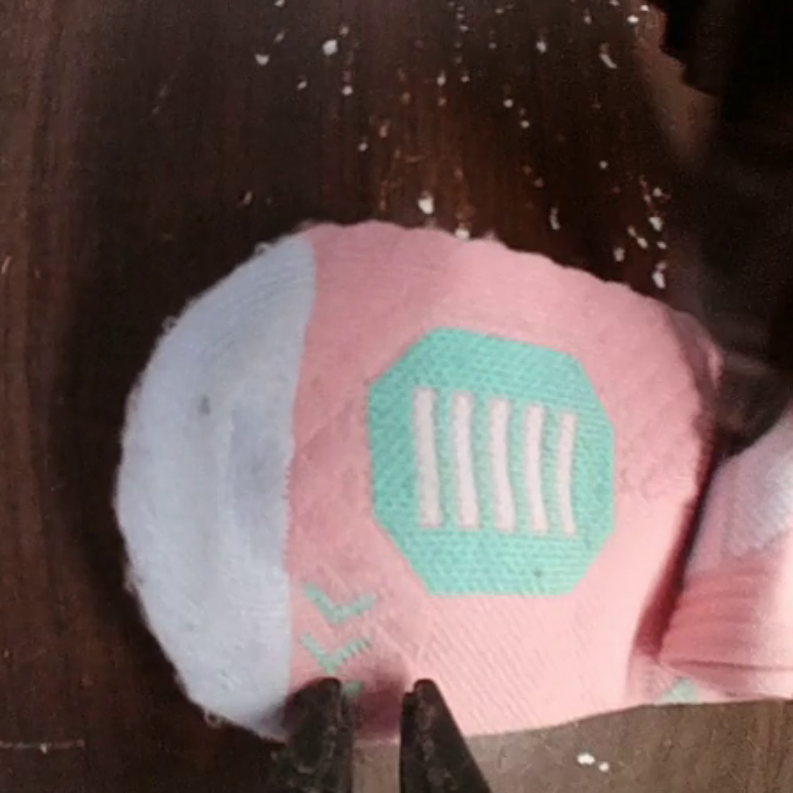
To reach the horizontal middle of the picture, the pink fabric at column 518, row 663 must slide left.
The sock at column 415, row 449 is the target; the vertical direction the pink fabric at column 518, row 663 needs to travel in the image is up.
